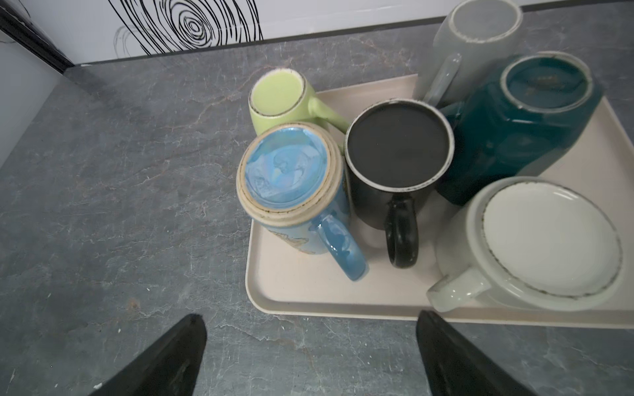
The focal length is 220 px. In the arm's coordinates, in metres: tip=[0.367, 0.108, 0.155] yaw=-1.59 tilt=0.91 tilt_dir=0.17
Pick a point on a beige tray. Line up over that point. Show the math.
Beige tray: at (308, 291)
Where the gripper would land: (343, 313)
Offset right in the picture: about -0.037 m
Offset up in the picture: about 0.018 m
Picture right, in the arm's axes = (cos(yaw), sin(yaw)) = (cos(-1.59), sin(-1.59)) = (-0.019, -1.000)
Picture up, in the arm's axes = (-sin(yaw), cos(yaw)) = (1.000, -0.019)
Move = offset right * picture right + offset up * picture up = -0.037 * (-0.019, -1.000) + 0.018 * (1.000, -0.019) = (0.019, 0.037) m
Goal = tip + move = (0.367, 0.108) + (0.019, 0.037) = (0.386, 0.145) m
Distance to move = sqrt(0.019^2 + 0.037^2) = 0.042 m
Already lined up (within 0.02 m)? 0.042 >= 0.02, so no
